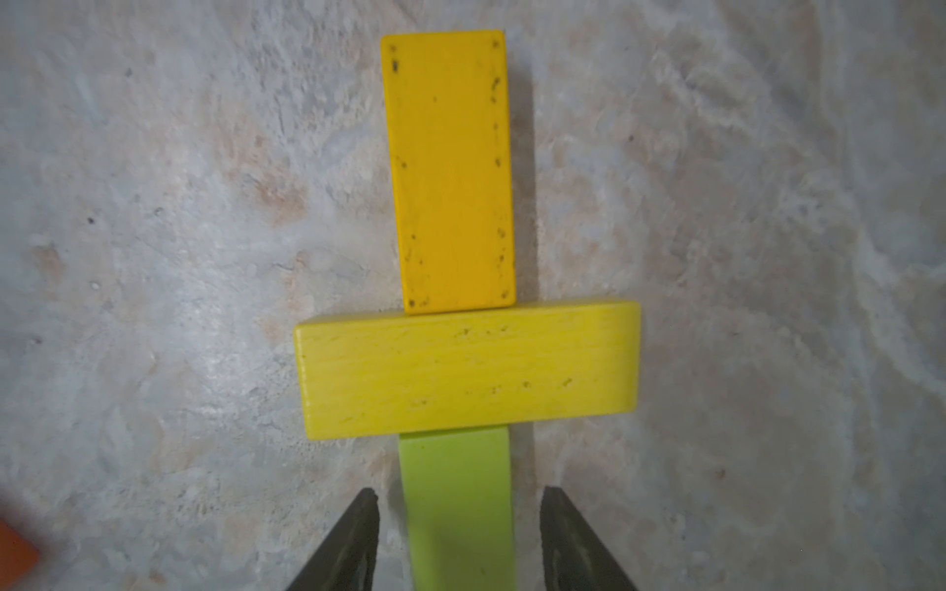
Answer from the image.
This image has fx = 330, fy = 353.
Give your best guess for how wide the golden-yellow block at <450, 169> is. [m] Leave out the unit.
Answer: 0.030
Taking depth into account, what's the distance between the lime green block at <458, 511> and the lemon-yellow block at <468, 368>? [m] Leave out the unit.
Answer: 0.039
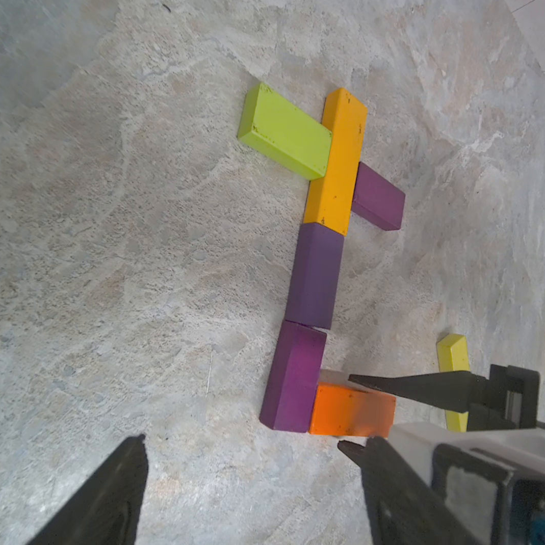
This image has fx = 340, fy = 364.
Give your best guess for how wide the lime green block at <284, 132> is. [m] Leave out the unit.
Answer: 0.033
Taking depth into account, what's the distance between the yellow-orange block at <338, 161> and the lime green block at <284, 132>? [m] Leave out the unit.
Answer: 0.047
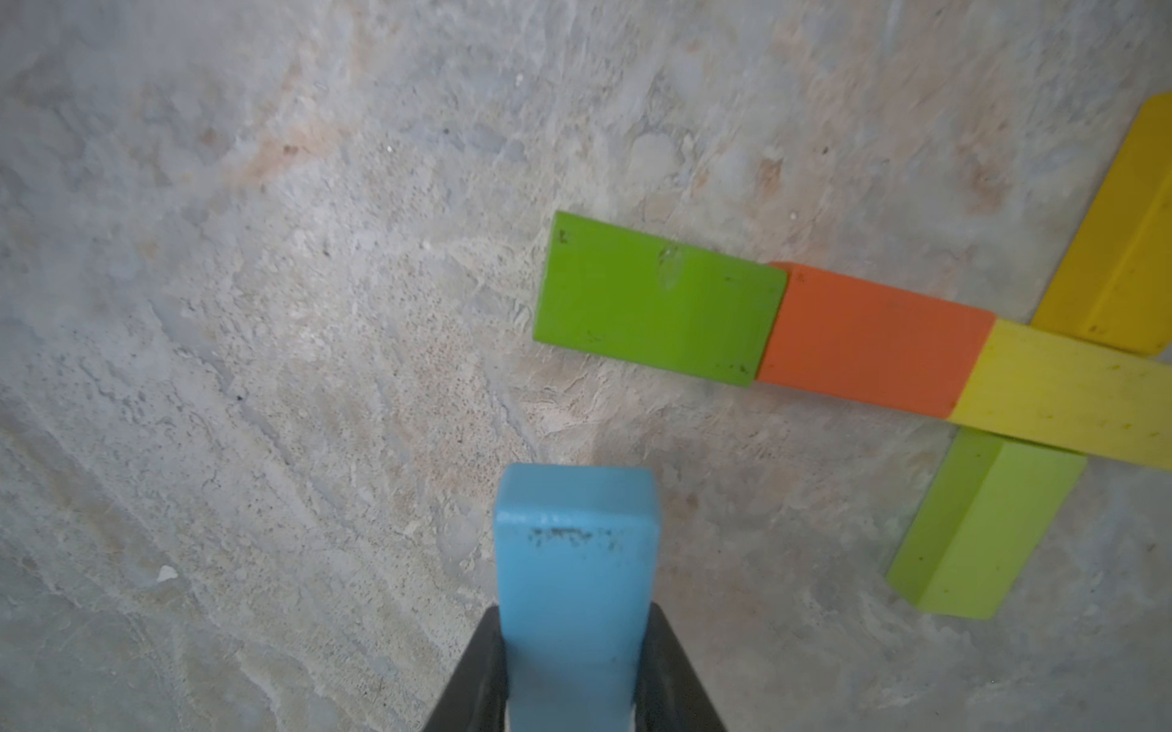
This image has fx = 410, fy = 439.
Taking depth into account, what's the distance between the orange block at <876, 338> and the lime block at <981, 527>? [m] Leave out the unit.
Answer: 0.082
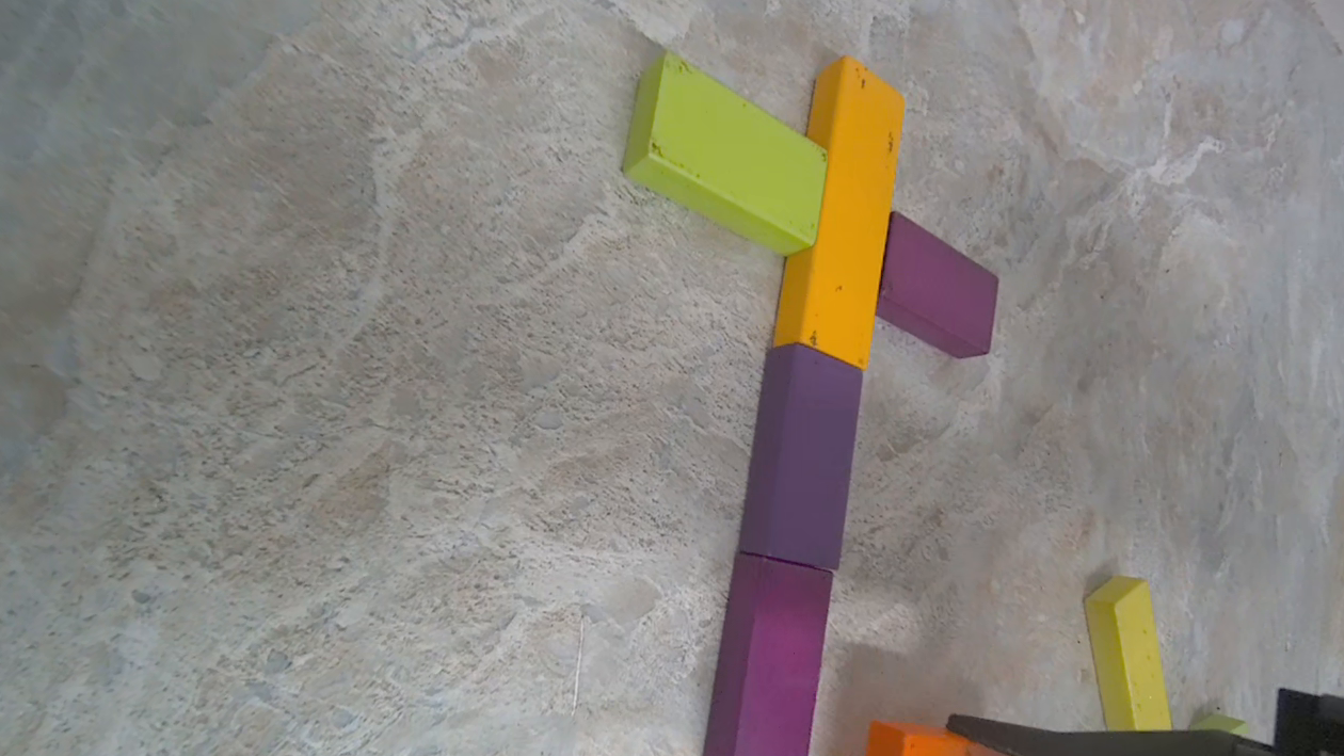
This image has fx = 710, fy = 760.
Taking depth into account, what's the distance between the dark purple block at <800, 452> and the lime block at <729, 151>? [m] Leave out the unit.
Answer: 0.083
